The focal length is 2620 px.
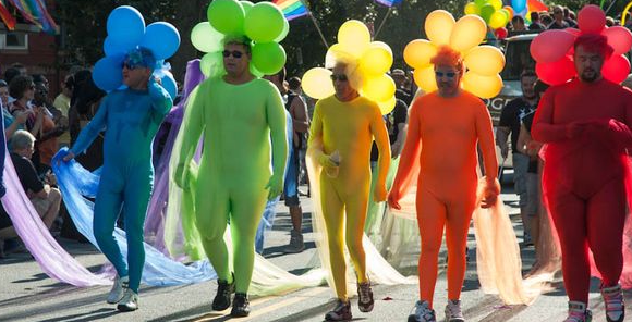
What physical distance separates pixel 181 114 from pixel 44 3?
88.4ft

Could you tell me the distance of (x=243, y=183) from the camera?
17223mm

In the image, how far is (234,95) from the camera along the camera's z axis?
17.2 meters

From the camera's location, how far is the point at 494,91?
684 inches

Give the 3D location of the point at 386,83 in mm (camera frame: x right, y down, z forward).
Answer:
(491, -544, 18290)

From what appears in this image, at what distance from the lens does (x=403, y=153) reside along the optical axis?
17012 millimetres

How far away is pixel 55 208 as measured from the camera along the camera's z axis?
2601 cm

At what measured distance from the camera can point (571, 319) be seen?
1595 centimetres

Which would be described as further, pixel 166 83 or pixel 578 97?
pixel 166 83

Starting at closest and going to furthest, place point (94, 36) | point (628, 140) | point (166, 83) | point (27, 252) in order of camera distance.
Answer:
point (628, 140)
point (166, 83)
point (27, 252)
point (94, 36)

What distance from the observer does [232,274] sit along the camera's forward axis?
18051 millimetres

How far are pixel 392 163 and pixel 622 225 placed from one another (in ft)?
26.8

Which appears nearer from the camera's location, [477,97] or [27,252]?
[477,97]

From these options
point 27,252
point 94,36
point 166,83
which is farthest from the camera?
point 94,36

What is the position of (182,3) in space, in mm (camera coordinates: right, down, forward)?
(-2539, -2995, 49792)

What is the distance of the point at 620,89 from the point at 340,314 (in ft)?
7.84

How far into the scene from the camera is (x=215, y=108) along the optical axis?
1738cm

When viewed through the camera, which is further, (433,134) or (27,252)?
(27,252)

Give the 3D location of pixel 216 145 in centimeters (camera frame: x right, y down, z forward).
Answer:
(-66, -10, 1738)

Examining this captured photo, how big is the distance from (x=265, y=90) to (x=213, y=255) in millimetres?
1208

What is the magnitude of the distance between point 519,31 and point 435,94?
27.6 meters

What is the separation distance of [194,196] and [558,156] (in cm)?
313

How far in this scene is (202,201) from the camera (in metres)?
17.4
